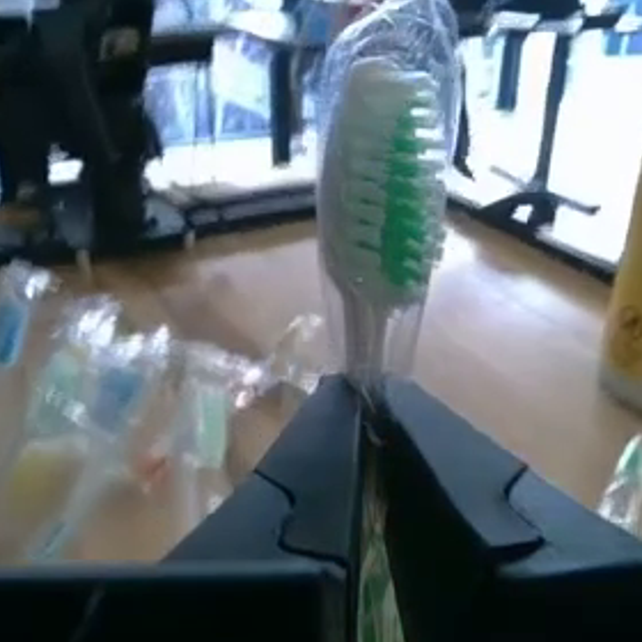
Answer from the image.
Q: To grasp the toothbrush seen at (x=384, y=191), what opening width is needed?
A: 0.016 m.
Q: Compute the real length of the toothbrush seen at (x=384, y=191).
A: 0.042 m.
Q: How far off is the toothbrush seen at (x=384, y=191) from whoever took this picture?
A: 0.096 m.
